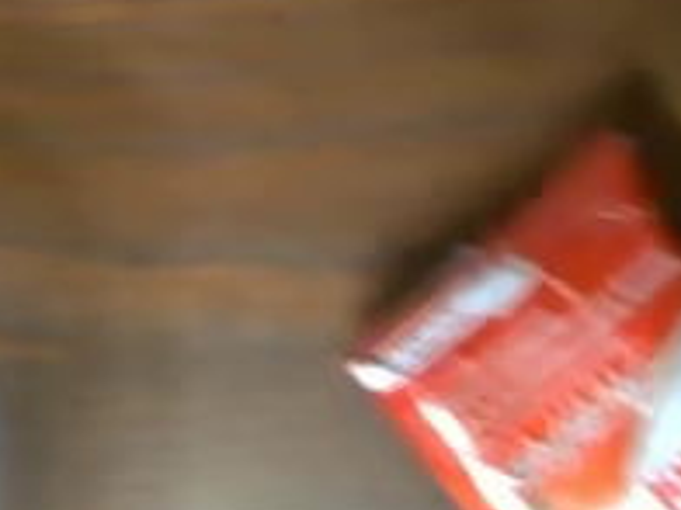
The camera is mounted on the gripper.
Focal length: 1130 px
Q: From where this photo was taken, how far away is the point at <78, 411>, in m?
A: About 0.260 metres from the camera.
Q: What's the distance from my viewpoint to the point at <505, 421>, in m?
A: Roughly 0.213 metres.
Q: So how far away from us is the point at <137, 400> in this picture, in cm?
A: 25.8 centimetres from the camera.
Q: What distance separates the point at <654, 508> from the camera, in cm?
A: Around 21.2 centimetres.
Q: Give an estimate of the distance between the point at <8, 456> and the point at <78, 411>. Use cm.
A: They're about 2.0 centimetres apart.
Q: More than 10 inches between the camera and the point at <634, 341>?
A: No.
